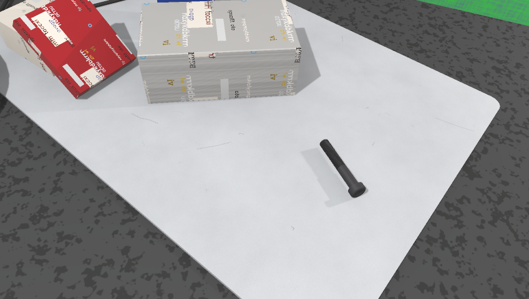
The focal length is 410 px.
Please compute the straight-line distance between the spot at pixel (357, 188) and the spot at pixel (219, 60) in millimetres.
150 mm
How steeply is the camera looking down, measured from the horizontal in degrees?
50°
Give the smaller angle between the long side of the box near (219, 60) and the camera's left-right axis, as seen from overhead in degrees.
8°
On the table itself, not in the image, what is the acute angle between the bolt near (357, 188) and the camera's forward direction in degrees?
27°
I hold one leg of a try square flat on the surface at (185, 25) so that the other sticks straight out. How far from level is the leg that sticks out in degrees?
90°
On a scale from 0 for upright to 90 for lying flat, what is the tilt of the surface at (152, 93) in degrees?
0°
